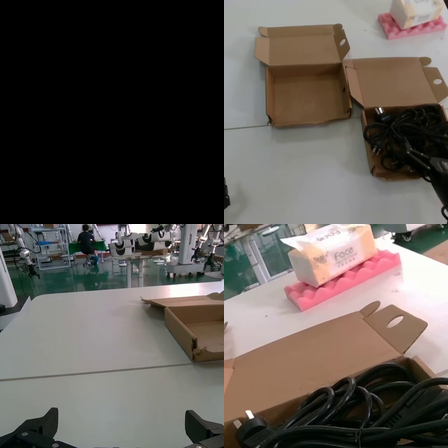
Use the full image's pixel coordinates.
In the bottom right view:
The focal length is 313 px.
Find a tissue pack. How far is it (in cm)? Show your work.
Pixel: (330, 250)
Endpoints: (291, 264), (373, 240)
Span in pixels = sqrt((373 - 291)**2 + (264 - 240)**2) = 85 px
Actual span ~ 17.4 cm
Distance = focal length * actual span / span in pixels = 313 * 17.4 / 85 = 64.1 cm
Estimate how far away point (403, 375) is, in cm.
31.8
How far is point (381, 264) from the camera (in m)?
0.621
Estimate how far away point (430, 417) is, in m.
0.229
